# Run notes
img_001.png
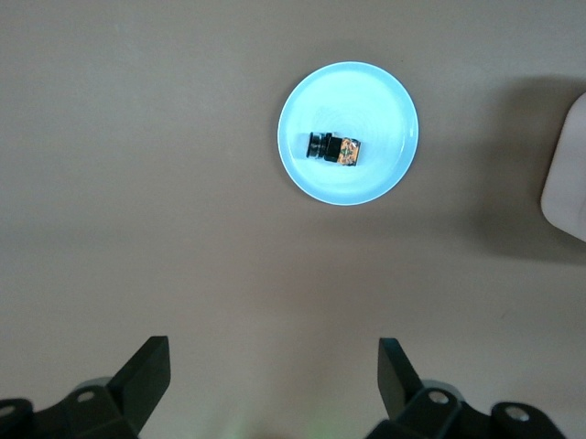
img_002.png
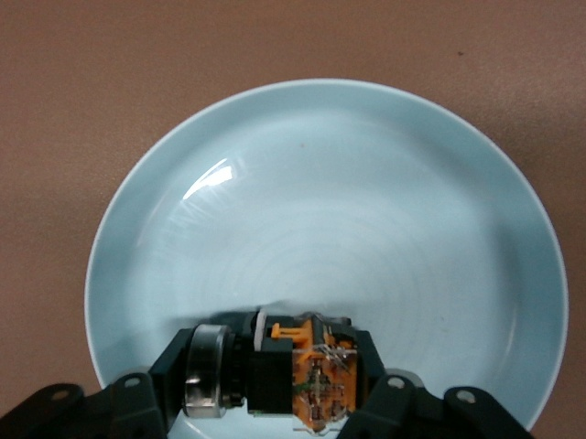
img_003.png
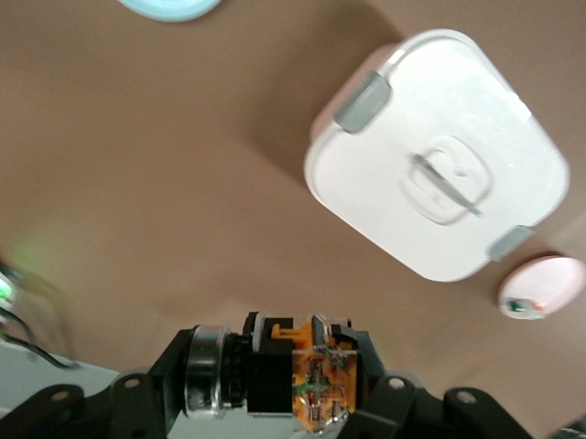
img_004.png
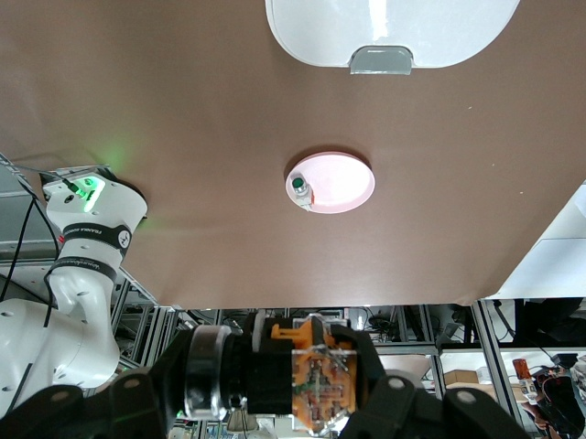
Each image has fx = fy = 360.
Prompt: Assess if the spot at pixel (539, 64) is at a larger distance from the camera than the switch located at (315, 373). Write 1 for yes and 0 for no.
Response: 1

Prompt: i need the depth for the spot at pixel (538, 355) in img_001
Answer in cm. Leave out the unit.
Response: 58.8

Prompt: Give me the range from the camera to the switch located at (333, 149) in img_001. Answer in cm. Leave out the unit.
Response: 46.0

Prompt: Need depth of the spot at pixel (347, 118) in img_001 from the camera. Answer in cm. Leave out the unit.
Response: 47.7

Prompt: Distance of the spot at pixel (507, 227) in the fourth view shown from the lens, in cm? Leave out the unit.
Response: 87.2

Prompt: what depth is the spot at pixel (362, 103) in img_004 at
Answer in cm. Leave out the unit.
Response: 59.1

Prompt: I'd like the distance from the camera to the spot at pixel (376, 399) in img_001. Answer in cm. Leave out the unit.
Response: 61.6

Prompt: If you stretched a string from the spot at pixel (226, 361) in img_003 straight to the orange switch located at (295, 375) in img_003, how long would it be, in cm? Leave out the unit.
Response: 2.5

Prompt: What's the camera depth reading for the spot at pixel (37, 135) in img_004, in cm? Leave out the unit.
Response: 66.1

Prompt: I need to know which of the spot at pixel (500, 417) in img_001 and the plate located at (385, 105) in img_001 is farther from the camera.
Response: plate located at (385, 105) in img_001

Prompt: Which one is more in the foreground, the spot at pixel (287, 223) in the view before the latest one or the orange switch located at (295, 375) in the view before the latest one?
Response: orange switch located at (295, 375) in the view before the latest one

